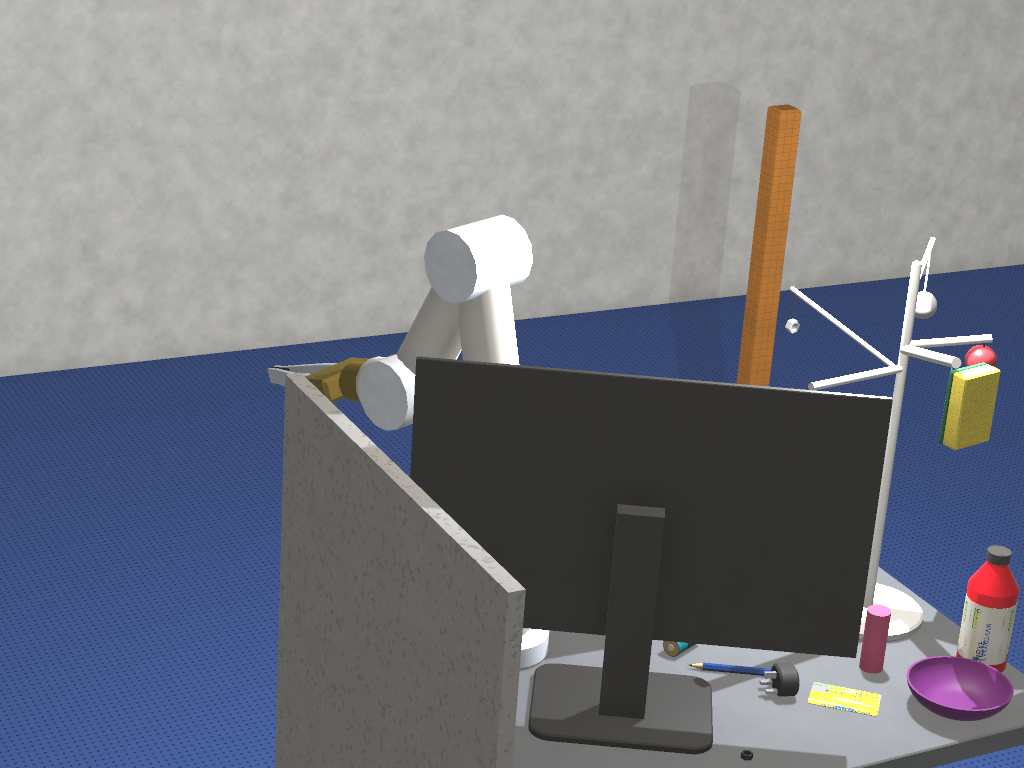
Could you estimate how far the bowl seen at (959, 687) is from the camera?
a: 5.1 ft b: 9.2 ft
b
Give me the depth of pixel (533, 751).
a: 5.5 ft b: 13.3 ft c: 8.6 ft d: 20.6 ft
c
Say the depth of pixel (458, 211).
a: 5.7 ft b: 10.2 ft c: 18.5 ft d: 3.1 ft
c
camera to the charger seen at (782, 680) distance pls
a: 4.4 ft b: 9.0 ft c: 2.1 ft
b
